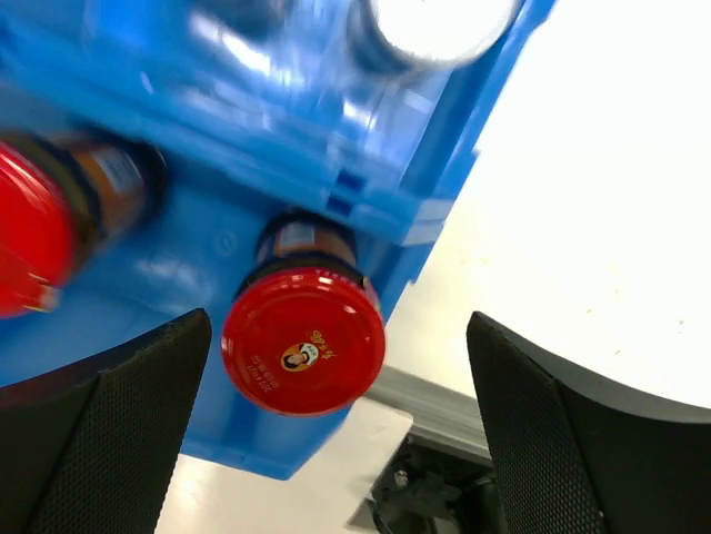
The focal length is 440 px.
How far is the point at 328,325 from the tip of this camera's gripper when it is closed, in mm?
22

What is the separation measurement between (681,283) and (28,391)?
0.413 metres

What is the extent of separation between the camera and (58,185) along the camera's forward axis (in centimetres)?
15.3

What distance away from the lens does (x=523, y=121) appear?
0.946ft

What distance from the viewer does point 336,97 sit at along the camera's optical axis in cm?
26.9

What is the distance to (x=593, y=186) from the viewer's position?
30.8 centimetres

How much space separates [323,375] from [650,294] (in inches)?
11.73

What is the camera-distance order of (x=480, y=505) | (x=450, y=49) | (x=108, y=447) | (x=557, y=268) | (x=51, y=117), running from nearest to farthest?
1. (x=108, y=447)
2. (x=450, y=49)
3. (x=51, y=117)
4. (x=557, y=268)
5. (x=480, y=505)

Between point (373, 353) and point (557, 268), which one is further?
point (557, 268)

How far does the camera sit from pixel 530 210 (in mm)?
310

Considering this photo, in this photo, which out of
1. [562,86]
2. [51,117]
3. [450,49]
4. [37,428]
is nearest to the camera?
[37,428]

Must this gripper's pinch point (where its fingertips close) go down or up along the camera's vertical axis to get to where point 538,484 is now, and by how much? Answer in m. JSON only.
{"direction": "down", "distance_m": 0.029}

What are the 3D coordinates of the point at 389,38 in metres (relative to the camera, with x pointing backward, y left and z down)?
(-0.175, -0.014, -0.095)

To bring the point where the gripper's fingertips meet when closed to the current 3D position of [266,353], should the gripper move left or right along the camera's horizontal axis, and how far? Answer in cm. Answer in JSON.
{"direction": "left", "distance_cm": 2.9}

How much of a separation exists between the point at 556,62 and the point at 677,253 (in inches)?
6.99

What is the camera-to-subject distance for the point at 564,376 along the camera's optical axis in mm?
91

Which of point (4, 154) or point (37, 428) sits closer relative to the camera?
point (37, 428)

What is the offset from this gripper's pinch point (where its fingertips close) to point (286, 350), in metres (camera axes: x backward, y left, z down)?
(-0.023, 0.021, 0.014)

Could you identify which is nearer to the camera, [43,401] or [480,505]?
[43,401]

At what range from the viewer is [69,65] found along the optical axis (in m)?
0.156

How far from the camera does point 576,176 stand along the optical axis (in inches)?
11.97

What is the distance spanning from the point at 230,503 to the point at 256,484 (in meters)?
0.031

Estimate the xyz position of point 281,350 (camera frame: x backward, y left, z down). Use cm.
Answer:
(-17.2, 2.9, 3.1)

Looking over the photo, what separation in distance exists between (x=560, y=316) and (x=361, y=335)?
0.233 m

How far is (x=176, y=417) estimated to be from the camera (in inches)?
4.86

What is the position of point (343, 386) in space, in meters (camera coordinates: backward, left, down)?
(-0.181, 0.005, 0.047)

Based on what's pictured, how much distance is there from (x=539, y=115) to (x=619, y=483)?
0.274 meters
